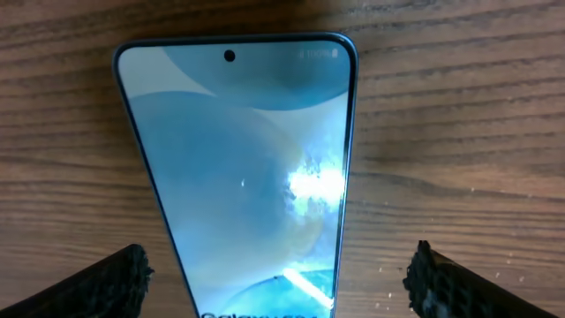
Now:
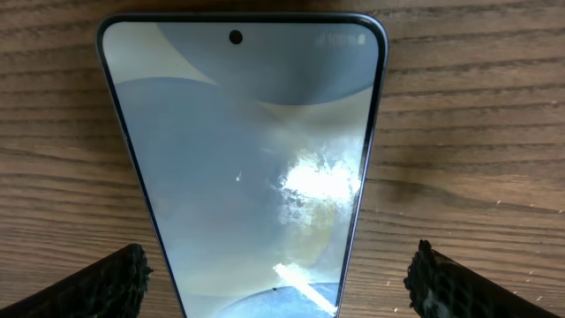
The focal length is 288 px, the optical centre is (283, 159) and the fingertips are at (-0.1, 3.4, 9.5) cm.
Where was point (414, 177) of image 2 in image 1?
[395, 169]
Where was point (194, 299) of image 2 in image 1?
[203, 289]
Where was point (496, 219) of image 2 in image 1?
[472, 205]
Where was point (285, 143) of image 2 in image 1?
[278, 145]
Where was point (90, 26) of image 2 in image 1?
[106, 51]
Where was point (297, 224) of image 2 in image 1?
[292, 217]
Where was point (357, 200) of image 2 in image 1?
[343, 195]
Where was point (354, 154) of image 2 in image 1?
[337, 151]
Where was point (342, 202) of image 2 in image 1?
[330, 197]
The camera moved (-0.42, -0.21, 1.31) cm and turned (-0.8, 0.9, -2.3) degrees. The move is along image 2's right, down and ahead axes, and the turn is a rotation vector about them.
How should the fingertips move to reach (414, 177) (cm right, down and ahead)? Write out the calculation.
Match in image 1: (395, 169)
Lens distortion: small
Without the rotation = (395, 169) rotated by (0.8, -0.9, 2.3) degrees = (389, 169)
Disparity in x = 389 - 414 = -25 px
Pixels from centre = 389 - 283 = 106 px
Depth = (focal length · move right - pixels from centre · move ahead) / disparity = (288 · (-0.42) - 106 · 1.31) / (-25) = (-120.96 - 138.86) / (-25) = -259.82 / (-25) = 10.4 cm
Right of the camera = (x - centre x) · depth / focal length = (414 - 283) · 10.4 / 288 = 4.7 cm
Down from the camera = (y - centre y) · depth / focal length = (177 - 159) · 10.4 / 288 = 0.7 cm
Offset = (right, down, depth) - fingertips = (4.7, 0.7, 10.4) - (-0.1, 3.4, 9.5) = (4.8, -2.7, 0.9) cm
Between the fingers? no
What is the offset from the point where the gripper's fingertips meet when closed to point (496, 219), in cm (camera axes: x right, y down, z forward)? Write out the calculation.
Match in image 1: (472, 205)
Lens distortion: small
Without the rotation = (472, 205) rotated by (0.8, -0.9, 2.3) degrees = (463, 208)
Disparity in x = 463 - 496 = -33 px
Pixels from centre = 463 - 283 = 180 px
Depth = (focal length · move right - pixels from centre · move ahead) / disparity = (288 · (-0.42) - 180 · 1.31) / (-33) = (-120.96 - 235.8) / (-33) = -356.76 / (-33) = 10.8 cm
Right of the camera = (x - centre x) · depth / focal length = (496 - 283) · 10.8 / 288 = 8.0 cm
Down from the camera = (y - centre y) · depth / focal length = (219 - 159) · 10.8 / 288 = 2.2 cm
Offset = (right, down, depth) - fingertips = (8.0, 2.2, 10.8) - (-0.1, 3.4, 9.5) = (8.1, -1.2, 1.3) cm
Between the fingers? no
